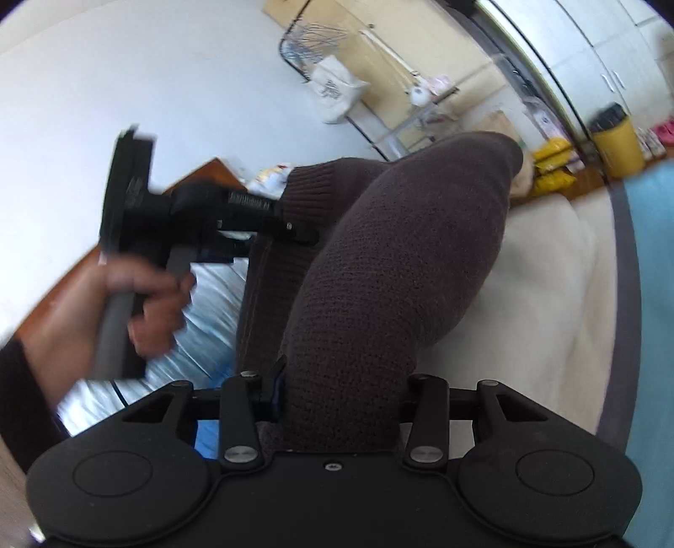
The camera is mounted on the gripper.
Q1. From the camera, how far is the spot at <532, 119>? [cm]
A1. Around 119.4 centimetres.

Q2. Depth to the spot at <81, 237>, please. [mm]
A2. Its depth is about 857 millimetres.

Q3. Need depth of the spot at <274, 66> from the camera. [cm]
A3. About 143.3 centimetres.

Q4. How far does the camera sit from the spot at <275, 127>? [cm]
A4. It's 136.7 centimetres away.

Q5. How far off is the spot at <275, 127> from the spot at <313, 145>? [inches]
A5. I'd say 8.7 inches.

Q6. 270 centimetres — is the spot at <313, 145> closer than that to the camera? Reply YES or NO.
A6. YES.

